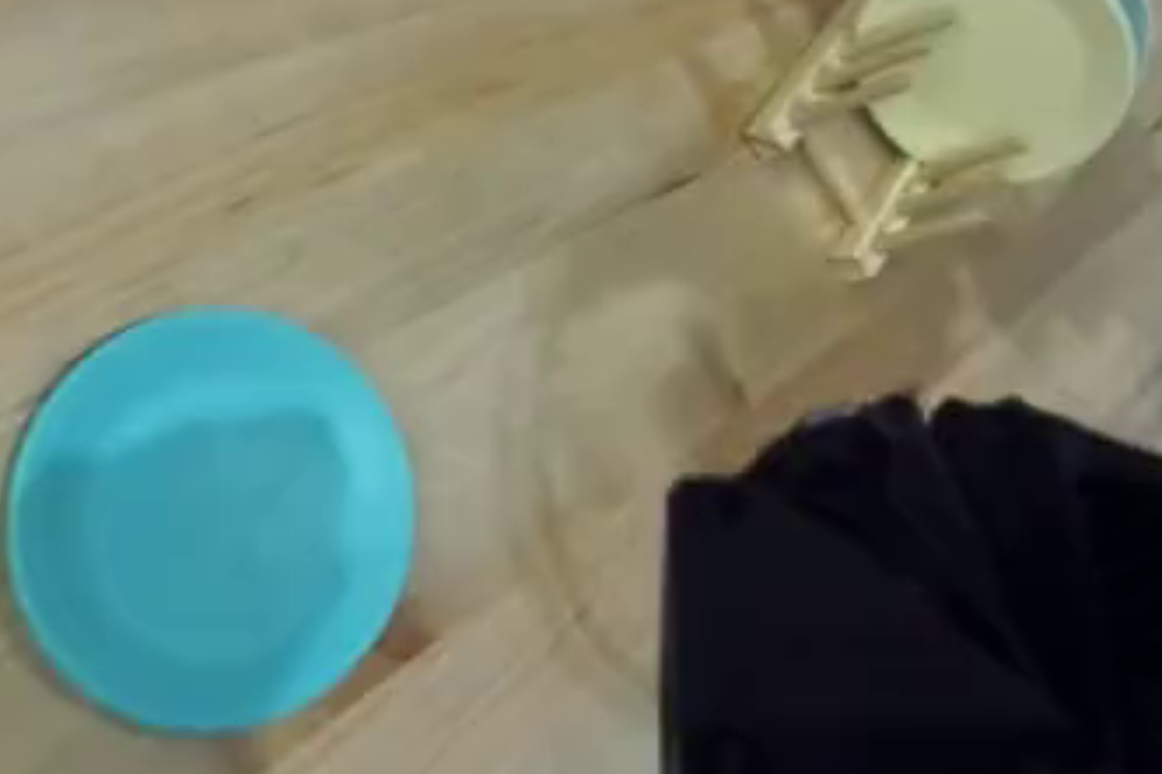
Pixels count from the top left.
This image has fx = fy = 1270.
1. Verify: width of the light blue plate at pixel (211, 513) > 200 millimeters?
no
2. Estimate the real-world distance between the light blue plate at pixel (211, 513) and the cream-green plate at pixel (1030, 75). I need it in mm.
362 millimeters
3. Which of the light blue plate at pixel (211, 513) and the cream-green plate at pixel (1030, 75) is at the front, depth-wise?
the light blue plate
